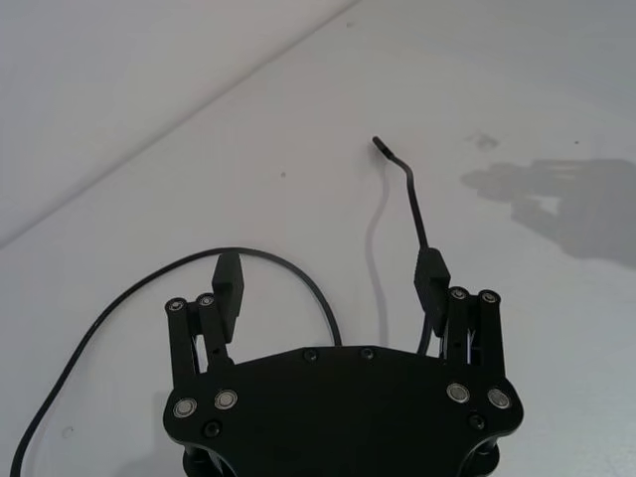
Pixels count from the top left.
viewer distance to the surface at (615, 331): 9.4 in.
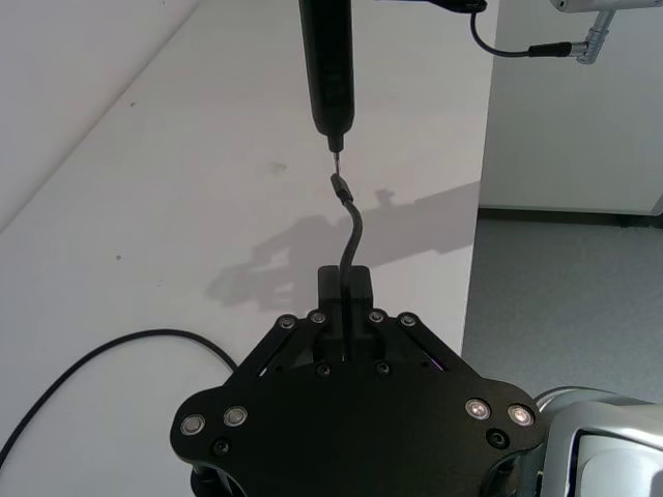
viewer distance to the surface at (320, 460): 3.5 in.
